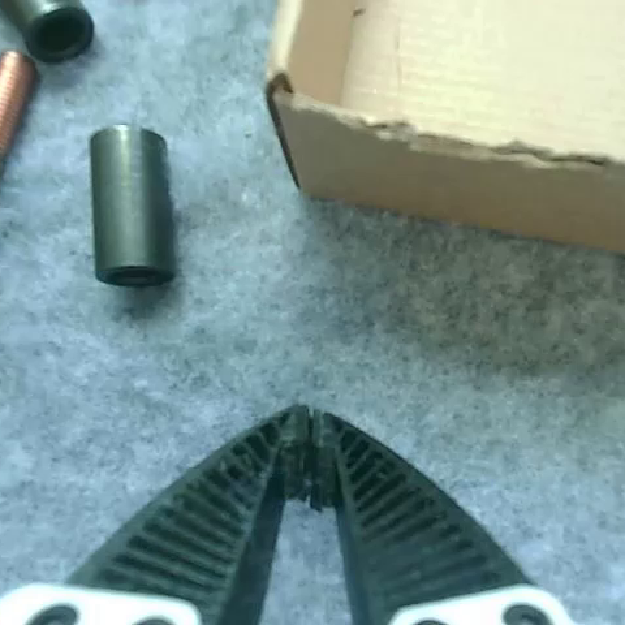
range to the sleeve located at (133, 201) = 13.3 cm
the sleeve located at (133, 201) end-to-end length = 3.7 cm
